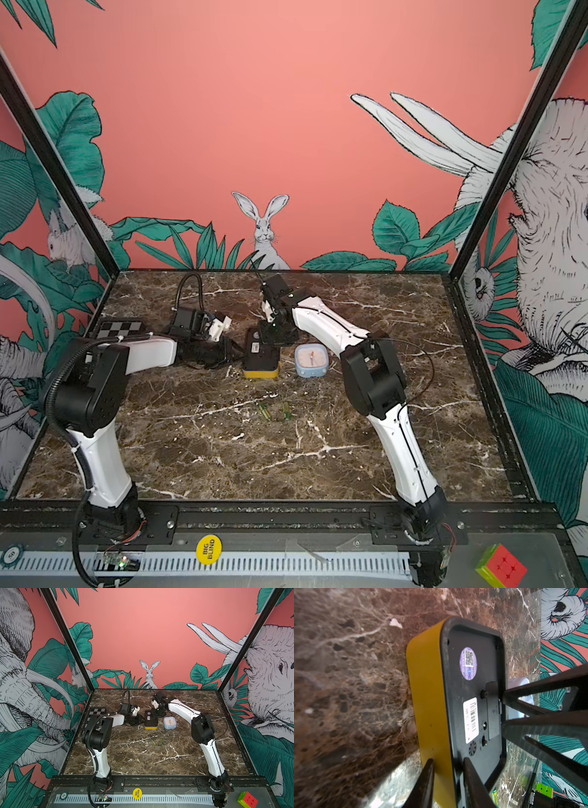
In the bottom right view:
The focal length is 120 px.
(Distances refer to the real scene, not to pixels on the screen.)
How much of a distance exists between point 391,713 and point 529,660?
1.438 feet

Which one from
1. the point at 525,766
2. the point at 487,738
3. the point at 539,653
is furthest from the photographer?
the point at 539,653

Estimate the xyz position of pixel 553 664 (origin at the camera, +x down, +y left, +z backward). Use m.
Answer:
(-0.149, -0.530, -0.549)

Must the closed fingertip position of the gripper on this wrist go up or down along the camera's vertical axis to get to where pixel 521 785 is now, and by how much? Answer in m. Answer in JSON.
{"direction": "down", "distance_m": 0.204}

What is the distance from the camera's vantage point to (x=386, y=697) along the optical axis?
0.089 m

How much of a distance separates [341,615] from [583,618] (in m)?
0.779

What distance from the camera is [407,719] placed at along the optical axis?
3.95 inches

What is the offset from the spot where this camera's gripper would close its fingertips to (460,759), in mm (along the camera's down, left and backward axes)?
(-7, -9, 9)

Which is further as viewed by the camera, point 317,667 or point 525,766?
point 525,766

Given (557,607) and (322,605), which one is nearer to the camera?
(322,605)

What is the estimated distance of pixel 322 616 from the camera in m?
0.065

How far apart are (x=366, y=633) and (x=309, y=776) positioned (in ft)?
0.258

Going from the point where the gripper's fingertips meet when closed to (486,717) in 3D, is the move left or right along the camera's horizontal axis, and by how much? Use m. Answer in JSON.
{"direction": "right", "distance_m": 0.038}

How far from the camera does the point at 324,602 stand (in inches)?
2.58

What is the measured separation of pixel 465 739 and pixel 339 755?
80 mm

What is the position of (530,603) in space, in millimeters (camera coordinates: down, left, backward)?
(-269, -272, -354)

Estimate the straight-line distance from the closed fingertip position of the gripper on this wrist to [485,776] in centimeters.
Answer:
5.4

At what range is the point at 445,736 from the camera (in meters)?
0.080

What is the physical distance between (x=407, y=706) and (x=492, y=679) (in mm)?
85

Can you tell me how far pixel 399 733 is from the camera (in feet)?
0.319

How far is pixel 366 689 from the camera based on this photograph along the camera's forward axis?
8.0 centimetres

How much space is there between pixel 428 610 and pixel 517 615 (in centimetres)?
27.6

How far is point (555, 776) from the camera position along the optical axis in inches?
25.50

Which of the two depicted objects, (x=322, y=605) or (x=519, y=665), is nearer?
(x=322, y=605)

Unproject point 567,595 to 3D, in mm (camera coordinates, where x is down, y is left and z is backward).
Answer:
(-397, -523, -474)

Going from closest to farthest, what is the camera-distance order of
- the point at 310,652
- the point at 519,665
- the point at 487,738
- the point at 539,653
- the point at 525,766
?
the point at 310,652 → the point at 487,738 → the point at 519,665 → the point at 525,766 → the point at 539,653

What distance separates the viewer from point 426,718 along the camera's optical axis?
0.091m
